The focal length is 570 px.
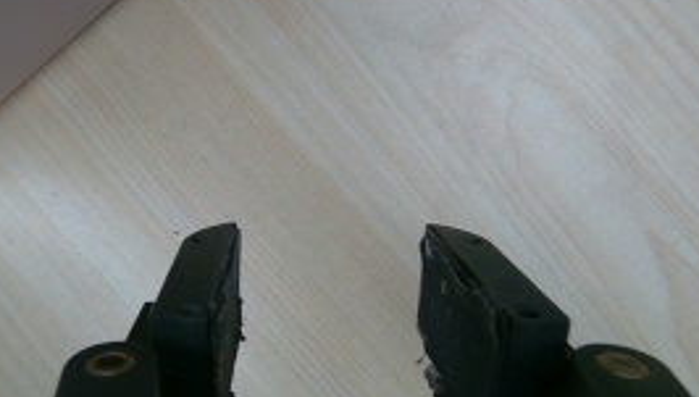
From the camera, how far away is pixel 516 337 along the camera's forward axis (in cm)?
7.2

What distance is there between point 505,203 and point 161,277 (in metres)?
0.119

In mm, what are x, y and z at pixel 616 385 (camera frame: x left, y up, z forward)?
(-30, -21, 67)

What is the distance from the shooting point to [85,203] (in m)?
0.185

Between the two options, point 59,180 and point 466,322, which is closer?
point 466,322

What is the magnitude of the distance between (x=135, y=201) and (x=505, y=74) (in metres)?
0.131

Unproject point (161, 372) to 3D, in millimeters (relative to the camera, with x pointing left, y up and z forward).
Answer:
(24, -23, 71)

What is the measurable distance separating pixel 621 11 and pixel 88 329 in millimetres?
209

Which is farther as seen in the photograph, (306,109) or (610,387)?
(306,109)

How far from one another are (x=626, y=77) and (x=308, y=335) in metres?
0.137

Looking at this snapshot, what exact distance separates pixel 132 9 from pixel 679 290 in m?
0.207

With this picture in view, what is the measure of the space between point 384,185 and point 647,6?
106 mm

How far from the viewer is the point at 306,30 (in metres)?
0.195

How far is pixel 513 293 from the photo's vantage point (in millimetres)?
79

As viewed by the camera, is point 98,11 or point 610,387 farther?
point 98,11

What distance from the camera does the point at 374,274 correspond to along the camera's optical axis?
0.194m

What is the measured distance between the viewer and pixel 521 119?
20.1 cm

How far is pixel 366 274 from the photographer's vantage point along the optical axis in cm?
19.4

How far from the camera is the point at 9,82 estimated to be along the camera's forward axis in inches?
6.76

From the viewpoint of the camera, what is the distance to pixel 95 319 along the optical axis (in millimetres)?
184

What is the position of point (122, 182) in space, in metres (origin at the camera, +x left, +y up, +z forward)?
(0.077, 0.005, 0.187)
